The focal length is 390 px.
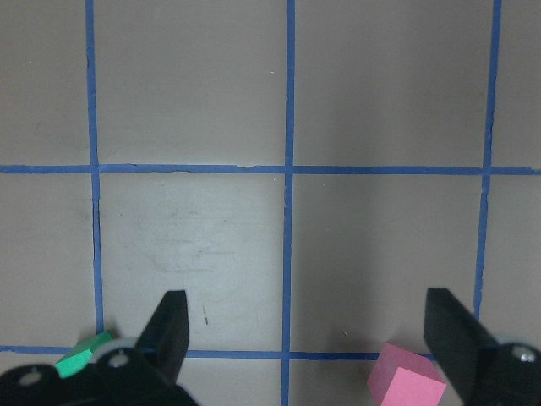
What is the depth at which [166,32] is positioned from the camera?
1.557 ft

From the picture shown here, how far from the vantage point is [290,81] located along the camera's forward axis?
1.559 ft

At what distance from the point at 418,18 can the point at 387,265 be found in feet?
0.991

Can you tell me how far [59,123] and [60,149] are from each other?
0.031 metres

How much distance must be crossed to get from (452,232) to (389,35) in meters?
0.253

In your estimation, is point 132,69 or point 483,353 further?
point 132,69

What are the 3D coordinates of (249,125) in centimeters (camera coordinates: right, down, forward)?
(-3.0, -9.4, 48.0)

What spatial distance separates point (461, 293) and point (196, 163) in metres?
0.368

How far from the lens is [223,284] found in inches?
19.35

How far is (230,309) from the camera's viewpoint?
493mm

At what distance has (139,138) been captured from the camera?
48.3 centimetres

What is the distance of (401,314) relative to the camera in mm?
489

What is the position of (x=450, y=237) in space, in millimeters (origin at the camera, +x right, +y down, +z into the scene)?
(218, 43, 485)

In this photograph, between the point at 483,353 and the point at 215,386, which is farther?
the point at 215,386

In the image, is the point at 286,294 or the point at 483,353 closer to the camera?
the point at 483,353

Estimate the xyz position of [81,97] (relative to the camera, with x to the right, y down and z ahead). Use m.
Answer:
(-0.237, -0.129, 0.481)

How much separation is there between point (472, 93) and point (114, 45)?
44.2 centimetres

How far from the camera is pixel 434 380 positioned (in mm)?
446

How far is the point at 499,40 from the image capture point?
0.472 metres

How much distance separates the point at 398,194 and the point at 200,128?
258mm

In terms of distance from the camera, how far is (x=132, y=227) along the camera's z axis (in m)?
0.489
